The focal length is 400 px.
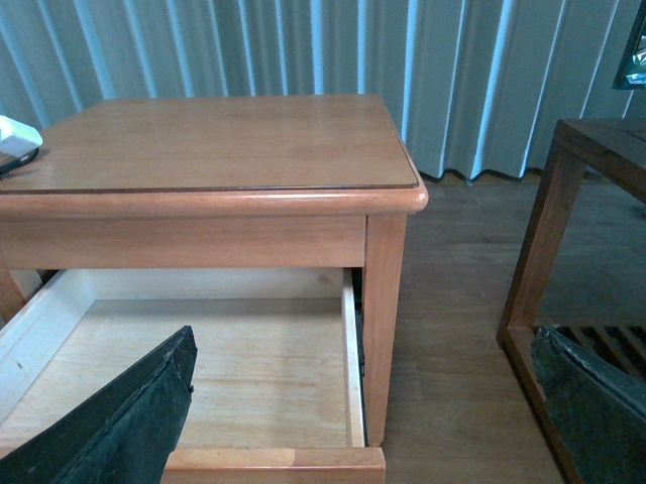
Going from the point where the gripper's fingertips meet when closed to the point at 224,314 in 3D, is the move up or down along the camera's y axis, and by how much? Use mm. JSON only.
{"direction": "down", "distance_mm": 63}

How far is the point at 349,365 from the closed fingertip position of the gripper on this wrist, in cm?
26.3

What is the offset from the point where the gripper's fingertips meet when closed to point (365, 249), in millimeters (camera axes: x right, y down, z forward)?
(33, -20, 298)

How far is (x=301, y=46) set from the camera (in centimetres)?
135.5

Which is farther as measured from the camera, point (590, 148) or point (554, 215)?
point (554, 215)

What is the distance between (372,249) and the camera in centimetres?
39.5

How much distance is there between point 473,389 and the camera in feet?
2.473

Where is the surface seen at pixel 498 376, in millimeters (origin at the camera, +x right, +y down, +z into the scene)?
(339, 254, 778)

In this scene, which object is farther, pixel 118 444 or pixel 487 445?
pixel 487 445

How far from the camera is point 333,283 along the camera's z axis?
513 mm

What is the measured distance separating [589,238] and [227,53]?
1.327 meters

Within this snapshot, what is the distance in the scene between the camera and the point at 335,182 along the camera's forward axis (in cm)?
36.7

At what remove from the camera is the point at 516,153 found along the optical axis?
4.949ft

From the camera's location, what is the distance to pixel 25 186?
0.372m

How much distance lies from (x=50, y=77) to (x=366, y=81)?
3.588 feet

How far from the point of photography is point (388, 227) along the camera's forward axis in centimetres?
38.1

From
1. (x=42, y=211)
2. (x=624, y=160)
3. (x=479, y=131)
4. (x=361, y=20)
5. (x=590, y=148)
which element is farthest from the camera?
(x=479, y=131)

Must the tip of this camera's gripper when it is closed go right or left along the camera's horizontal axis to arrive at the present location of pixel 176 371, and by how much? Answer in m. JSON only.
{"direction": "left", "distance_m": 0.039}

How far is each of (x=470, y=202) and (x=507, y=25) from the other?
580 mm

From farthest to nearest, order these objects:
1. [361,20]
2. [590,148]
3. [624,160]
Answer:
[361,20] → [590,148] → [624,160]

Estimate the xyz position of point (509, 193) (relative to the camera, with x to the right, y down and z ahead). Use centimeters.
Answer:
(69.7, -20.2, 150.5)

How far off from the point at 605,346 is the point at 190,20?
145.3 centimetres

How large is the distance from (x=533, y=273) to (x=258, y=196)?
1.935ft

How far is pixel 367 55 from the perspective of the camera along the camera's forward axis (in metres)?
1.359

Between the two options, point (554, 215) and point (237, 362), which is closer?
point (237, 362)

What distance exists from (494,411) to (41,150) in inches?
31.19

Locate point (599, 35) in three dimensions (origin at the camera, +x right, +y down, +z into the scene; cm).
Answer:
(86.1, -66.2, 124.6)
